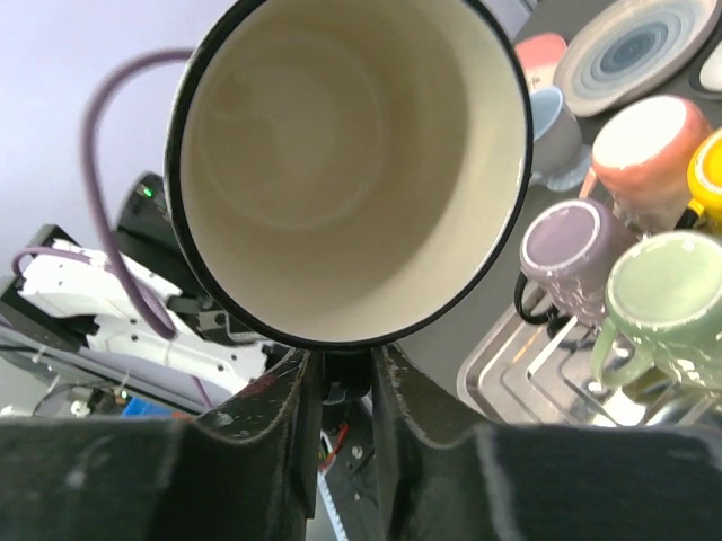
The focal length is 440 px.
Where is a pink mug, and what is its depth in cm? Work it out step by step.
Pixel: (643, 149)
Edge pixels: (627, 216), (666, 95)
Span in pixels = sqrt((666 - 627)^2 + (216 - 95)^2) = 127 px
True span ≈ 10.4 cm
Depth = focal length * true span / span in pixels = 440 * 10.4 / 127 = 36.0 cm
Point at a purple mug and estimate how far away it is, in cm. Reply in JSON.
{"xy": [575, 241], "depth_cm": 36.0}
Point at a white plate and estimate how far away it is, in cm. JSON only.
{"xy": [637, 42], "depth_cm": 53.1}
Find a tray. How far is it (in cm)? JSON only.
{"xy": [525, 377], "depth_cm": 43.3}
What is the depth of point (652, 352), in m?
0.299
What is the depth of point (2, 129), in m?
0.619
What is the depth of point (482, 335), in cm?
50.2
